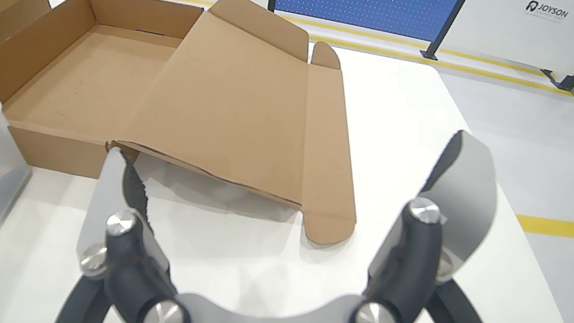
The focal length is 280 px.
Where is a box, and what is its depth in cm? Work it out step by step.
Location: (232, 102)
Endpoints: (1, 43), (348, 137)
Span in pixels = √((348 − 1)² + (137 − 43)²) = 360 px
True span ≈ 48.4 cm
Distance = focal length × true span / span in pixels = 280 × 48.4 / 360 = 37.6 cm
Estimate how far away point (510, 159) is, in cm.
164.3
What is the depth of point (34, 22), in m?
0.379
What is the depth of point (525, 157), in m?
1.674
